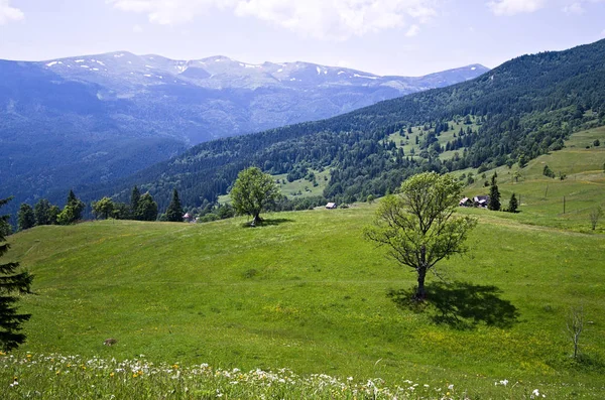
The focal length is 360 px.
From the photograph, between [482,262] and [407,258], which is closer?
[407,258]

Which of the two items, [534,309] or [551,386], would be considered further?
[534,309]

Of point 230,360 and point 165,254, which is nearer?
point 230,360

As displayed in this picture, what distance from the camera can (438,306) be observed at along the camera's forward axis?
1817 inches

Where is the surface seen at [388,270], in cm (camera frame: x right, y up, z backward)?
(1392, -1140, -5891)

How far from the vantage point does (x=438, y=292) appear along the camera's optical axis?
4938cm

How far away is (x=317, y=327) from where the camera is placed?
44094 mm

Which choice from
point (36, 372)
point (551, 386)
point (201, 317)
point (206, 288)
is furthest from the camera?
point (206, 288)

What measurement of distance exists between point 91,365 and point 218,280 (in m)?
47.2

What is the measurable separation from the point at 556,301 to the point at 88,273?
257ft

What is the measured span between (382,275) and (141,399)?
5171cm

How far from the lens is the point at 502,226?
74.9 m

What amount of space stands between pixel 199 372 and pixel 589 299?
50.4m

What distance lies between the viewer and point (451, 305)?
46188mm

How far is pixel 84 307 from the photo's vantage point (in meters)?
51.4

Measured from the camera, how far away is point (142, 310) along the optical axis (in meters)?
50.7

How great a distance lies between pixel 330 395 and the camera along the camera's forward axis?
9992 mm

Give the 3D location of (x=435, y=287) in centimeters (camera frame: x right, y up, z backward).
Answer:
(1853, -1226, -5097)

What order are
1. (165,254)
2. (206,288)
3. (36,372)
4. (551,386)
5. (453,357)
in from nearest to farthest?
(36,372) → (551,386) → (453,357) → (206,288) → (165,254)

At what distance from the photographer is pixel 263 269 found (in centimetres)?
6331

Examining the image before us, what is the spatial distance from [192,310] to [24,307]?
21415 mm

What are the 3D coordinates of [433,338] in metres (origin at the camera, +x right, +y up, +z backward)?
(14.52, -15.36, -40.56)

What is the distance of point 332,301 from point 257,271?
1809cm
